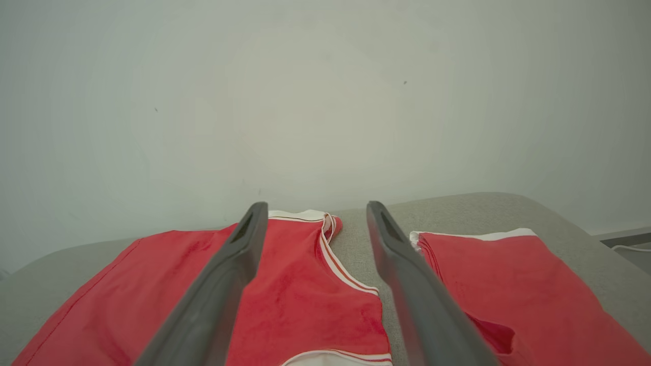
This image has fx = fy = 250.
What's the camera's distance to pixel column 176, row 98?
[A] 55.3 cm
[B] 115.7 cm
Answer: [A] 55.3 cm
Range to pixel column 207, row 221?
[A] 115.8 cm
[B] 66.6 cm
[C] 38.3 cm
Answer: [B] 66.6 cm
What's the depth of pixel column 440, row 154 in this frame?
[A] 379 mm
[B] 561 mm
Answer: [B] 561 mm
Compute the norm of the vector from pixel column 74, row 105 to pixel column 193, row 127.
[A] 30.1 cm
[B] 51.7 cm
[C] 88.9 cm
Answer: [A] 30.1 cm
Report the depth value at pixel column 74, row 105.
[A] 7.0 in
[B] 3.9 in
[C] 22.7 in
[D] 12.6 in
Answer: [C] 22.7 in
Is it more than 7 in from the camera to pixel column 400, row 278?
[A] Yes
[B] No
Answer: [B] No
